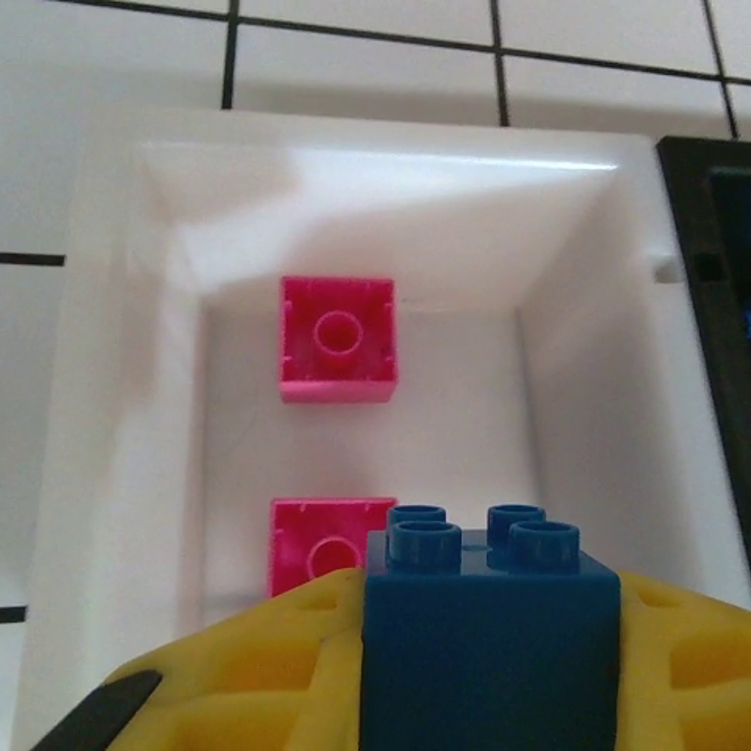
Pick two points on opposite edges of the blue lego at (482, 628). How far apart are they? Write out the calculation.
Physical size: about 2.3 cm
Opposite edges: (363, 628), (618, 628)
Size in the image = 618 - 363 = 255 px
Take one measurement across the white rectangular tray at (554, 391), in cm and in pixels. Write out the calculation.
Physical size: about 12.3 cm
Opposite edges: (49, 433), (691, 308)
Size in the image = sqrt((691 - 49)^2 + (433 - 308)^2) = 654 px
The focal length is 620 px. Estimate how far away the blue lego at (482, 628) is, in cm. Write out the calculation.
Distance from the camera = focal length * physical size / size in the image = 620 * 2.3 / 255 = 5.6 cm
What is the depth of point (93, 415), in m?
0.104
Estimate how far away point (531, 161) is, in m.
0.136
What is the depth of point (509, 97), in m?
0.237
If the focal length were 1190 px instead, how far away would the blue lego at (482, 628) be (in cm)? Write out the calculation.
Distance from the camera = focal length * physical size / size in the image = 1190 * 2.3 / 255 = 10.7 cm
